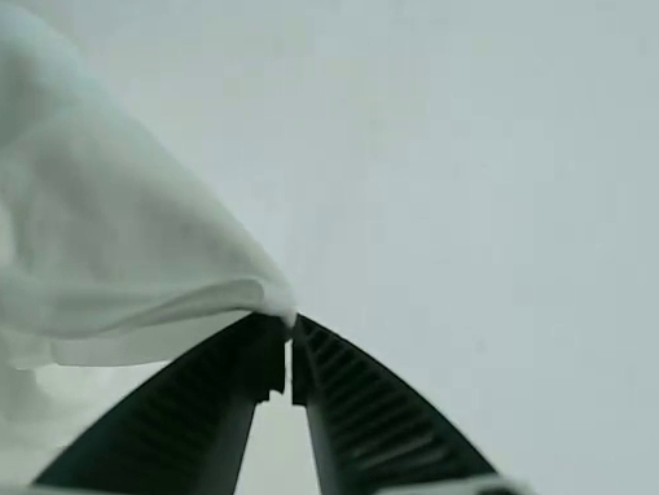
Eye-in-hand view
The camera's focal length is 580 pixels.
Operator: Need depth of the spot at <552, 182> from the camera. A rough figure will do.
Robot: 13 in, roughly.
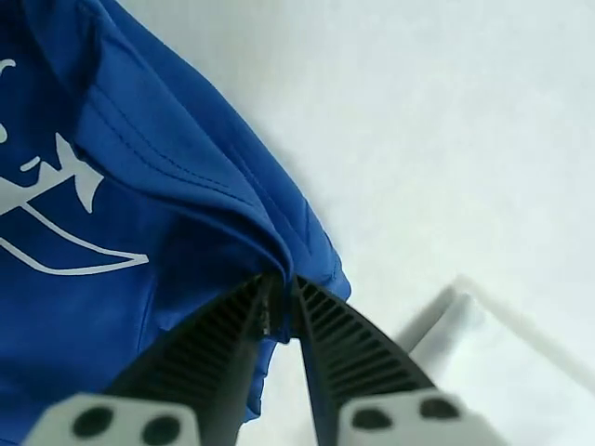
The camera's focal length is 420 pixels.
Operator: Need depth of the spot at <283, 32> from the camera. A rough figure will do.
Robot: 7 in, roughly.
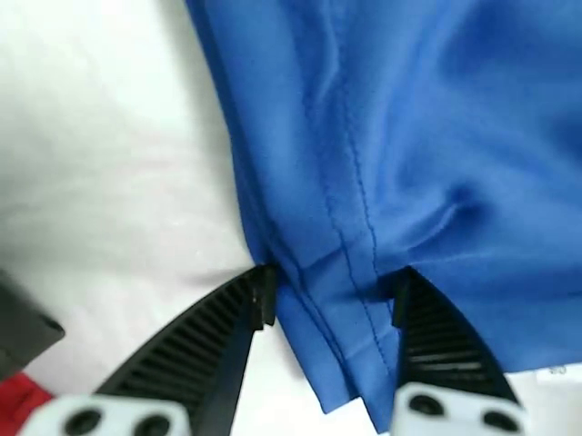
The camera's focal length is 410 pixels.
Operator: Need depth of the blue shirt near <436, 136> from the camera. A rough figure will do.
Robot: 4 in, roughly.
